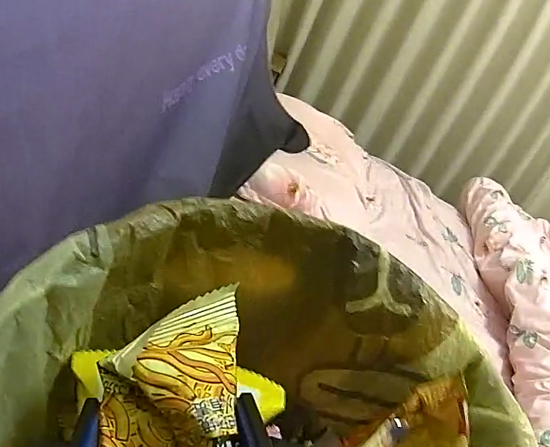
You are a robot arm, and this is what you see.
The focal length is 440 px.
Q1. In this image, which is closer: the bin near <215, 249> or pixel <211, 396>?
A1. pixel <211, 396>

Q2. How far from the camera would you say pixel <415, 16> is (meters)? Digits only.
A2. 1.586

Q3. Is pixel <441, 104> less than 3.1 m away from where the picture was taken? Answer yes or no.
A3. Yes

